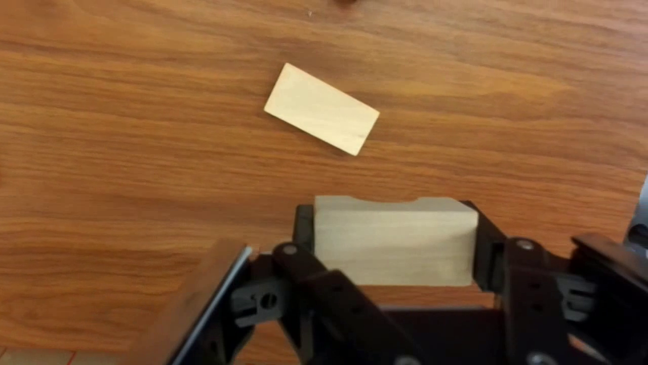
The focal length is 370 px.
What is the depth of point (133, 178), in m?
0.239
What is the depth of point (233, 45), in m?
0.219
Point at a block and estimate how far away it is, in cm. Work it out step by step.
Position in the image: (307, 103)
Opposite edges: (274, 86), (368, 134)
Size in the image = √((368 − 274)² + (134 − 86)²) = 106 px
Actual size ≈ 6.1 cm
Distance = focal length × actual size / size in the image = 370 × 6.1 / 106 = 21.3 cm
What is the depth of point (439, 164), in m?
0.249
